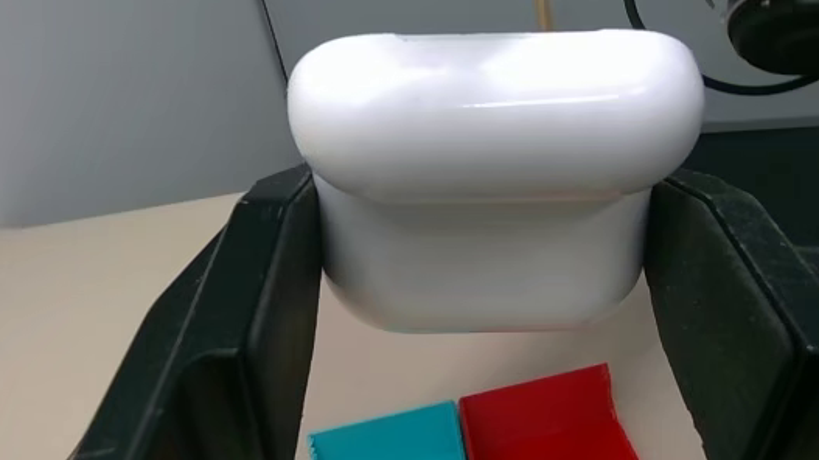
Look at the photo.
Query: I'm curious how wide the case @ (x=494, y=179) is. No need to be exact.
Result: 2 inches or so.
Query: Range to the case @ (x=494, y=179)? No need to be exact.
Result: About 3 inches from the camera.
